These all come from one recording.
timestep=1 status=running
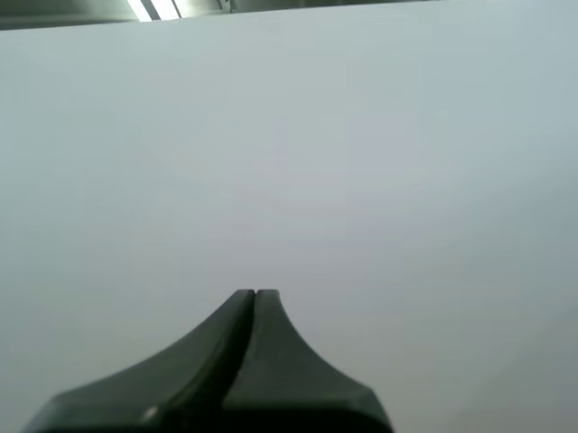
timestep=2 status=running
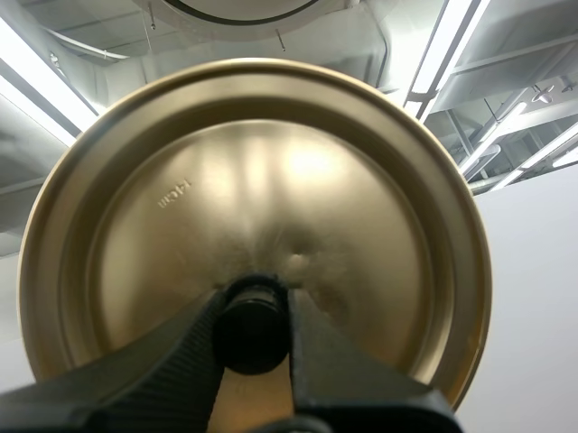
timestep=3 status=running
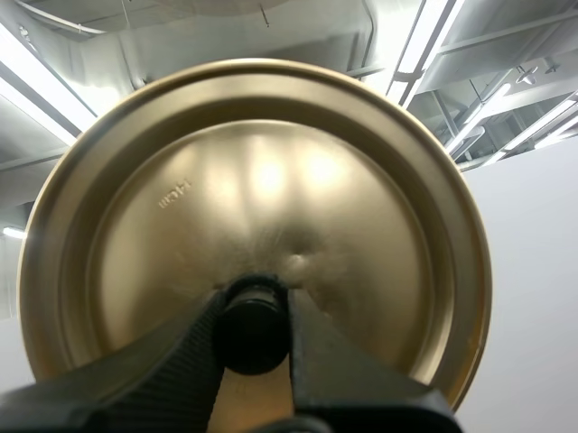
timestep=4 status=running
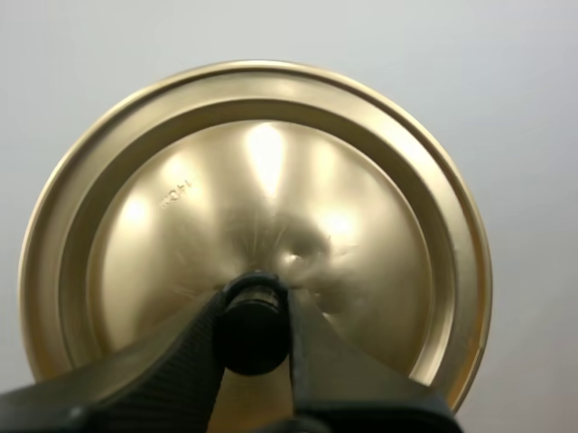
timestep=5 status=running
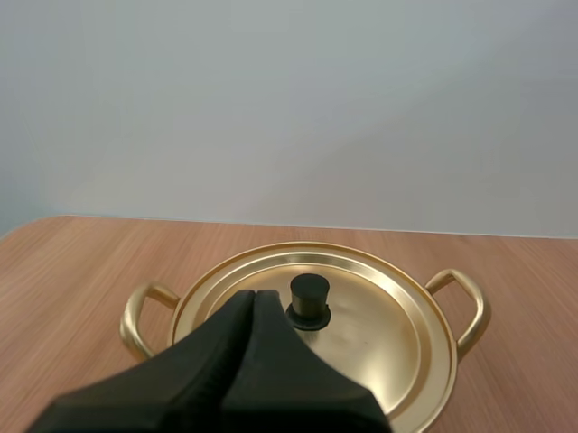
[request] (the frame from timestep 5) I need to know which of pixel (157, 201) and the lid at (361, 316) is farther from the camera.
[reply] pixel (157, 201)
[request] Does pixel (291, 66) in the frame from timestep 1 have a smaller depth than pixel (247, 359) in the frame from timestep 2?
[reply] no
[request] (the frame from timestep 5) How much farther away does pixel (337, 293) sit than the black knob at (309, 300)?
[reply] about 0.042 meters
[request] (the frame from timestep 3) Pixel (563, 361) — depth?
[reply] about 0.456 meters
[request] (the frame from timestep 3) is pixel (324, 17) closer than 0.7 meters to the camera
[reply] no
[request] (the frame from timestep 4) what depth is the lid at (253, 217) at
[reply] about 0.149 meters
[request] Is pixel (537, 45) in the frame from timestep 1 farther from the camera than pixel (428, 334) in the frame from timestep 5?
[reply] yes
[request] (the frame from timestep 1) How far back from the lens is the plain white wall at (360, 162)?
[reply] about 0.486 meters
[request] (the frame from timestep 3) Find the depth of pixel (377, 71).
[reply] about 2.224 meters
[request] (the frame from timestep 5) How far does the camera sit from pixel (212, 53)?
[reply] about 0.348 meters
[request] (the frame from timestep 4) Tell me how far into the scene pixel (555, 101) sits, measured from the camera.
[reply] about 0.372 meters
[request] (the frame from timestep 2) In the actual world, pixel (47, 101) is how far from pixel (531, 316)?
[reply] about 1.814 meters
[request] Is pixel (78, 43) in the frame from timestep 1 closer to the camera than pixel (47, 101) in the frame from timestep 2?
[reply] yes
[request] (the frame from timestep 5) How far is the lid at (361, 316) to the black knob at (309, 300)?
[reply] about 0.044 meters
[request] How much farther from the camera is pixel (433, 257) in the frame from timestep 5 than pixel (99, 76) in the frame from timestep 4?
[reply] 0.068 meters
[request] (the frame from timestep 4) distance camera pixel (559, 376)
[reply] about 0.436 meters
